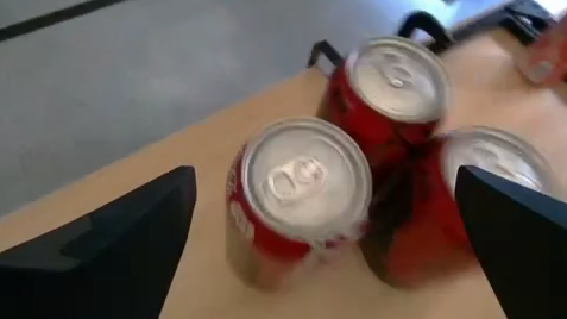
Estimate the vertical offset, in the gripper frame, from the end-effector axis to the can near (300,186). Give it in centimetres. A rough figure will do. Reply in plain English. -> The up/down move of the end effector in its own frame that lines it up with the can near (300,186) is 3 cm down.
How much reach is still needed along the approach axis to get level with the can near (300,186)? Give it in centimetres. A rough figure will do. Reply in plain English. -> The gripper's remaining advance to be level with the can near (300,186) is 4 cm.
